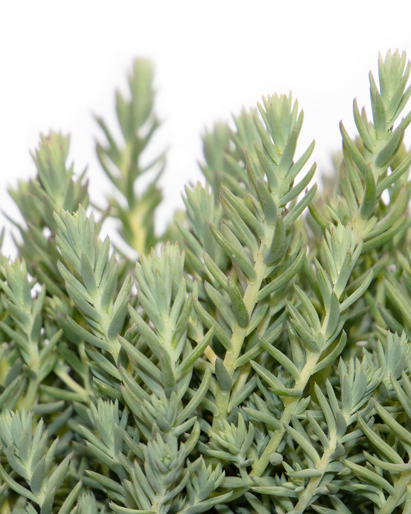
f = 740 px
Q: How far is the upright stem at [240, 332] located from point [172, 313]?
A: Estimated: 2.3 cm.
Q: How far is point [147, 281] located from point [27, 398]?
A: Estimated: 6.3 cm.
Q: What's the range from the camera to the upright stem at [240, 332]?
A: Estimated at 19.7 cm.
